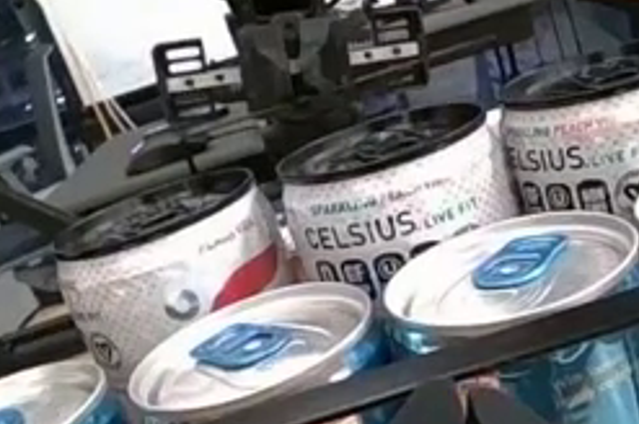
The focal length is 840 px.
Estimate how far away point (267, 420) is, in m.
0.142
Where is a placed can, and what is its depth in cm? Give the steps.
Location: (394, 182)
Edges: (292, 237), (504, 162)
Size in pixels = sqrt((504 - 292)^2 + (237 - 162)^2) = 225 px
Physical size: about 5.4 cm
Distance from the camera = focal length * physical size / size in pixels = 840 * 5.4 / 225 = 20.2 cm
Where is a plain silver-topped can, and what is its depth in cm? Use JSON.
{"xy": [37, 422], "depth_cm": 17.2}
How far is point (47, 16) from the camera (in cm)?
342.4
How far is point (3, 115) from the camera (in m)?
3.615
